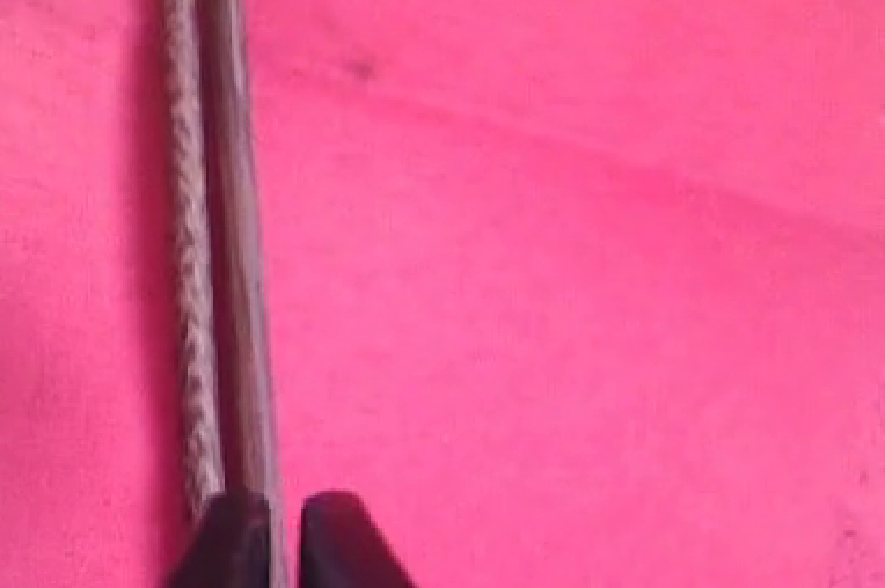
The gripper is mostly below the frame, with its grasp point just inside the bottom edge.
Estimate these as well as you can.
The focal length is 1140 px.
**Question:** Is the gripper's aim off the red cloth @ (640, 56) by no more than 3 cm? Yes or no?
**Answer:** No.

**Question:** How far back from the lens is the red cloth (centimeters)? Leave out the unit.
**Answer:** 16.3

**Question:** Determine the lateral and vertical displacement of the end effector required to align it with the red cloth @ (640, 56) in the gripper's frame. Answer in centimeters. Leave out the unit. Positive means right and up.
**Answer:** (5.3, 4.2)

